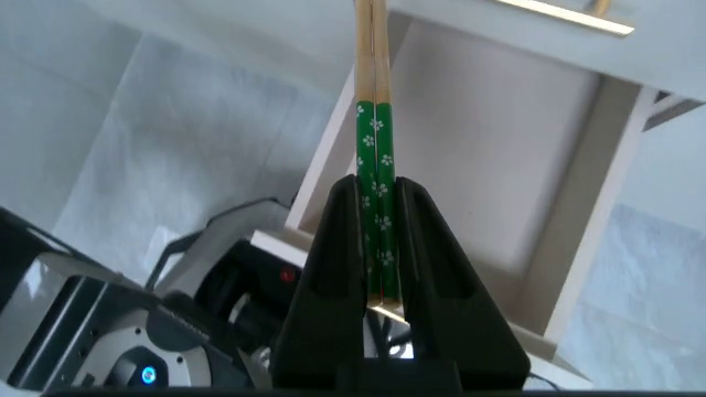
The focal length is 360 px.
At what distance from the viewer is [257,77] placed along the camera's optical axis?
105.8cm

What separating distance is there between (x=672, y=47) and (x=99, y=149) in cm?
138.4

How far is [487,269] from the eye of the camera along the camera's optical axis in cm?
57.5

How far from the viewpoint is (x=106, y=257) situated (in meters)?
1.17

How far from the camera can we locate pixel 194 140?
108.2cm

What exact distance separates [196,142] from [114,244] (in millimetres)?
447

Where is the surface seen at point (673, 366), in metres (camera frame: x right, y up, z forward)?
(0.757, -0.398, 0.847)

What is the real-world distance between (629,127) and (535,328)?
10.70 inches

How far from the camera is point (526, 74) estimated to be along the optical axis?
0.56 meters

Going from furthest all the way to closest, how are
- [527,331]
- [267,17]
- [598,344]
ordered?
[598,344], [267,17], [527,331]

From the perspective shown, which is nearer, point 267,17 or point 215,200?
point 267,17

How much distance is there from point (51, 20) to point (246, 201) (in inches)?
25.35

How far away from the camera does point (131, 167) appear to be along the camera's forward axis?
3.749ft

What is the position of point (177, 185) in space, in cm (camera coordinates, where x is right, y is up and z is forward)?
(-52.9, 3.6, 110.0)

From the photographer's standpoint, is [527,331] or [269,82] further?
[269,82]

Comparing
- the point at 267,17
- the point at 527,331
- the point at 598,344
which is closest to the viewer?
the point at 527,331

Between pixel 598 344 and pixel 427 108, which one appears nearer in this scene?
pixel 427 108

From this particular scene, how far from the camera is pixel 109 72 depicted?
1.07 meters

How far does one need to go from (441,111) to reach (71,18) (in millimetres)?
980

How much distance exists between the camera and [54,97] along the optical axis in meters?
0.97

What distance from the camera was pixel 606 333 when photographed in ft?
2.86

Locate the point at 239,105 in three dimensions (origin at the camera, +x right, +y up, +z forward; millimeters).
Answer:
(-325, 270, 1059)

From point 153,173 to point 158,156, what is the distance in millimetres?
58
